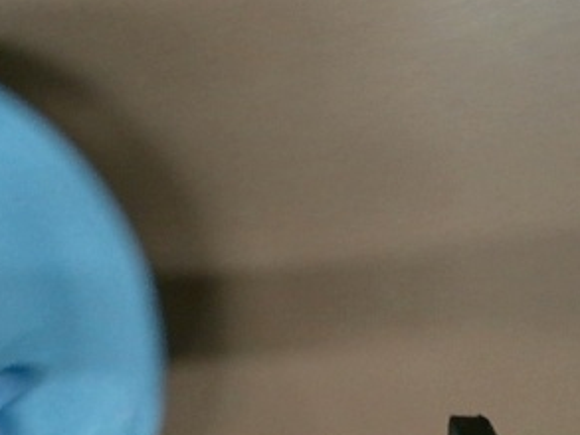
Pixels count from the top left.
The range from the camera to the surface at <420, 42> is 233 mm.
The surface at <181, 331> is at a depth of 257 mm.
Relative to the camera, the surface at <545, 72> sits at a depth of 235 mm.
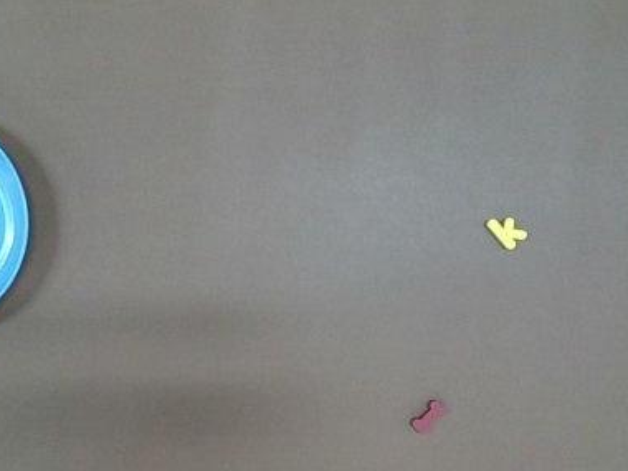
The range from the camera to the surface at <210, 214> is 585 mm.
The surface at <404, 458> is at a depth of 585 mm.
Relative to the camera, the surface at <109, 75> sits at a depth of 584 mm.
